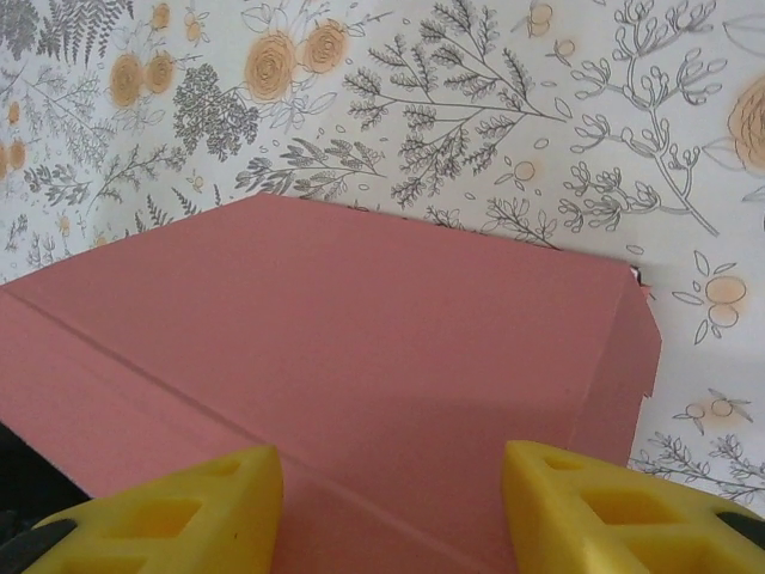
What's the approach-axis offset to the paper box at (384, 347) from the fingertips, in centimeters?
~4.8 centimeters.
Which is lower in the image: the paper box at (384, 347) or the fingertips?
The fingertips.
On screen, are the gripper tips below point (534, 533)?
No.
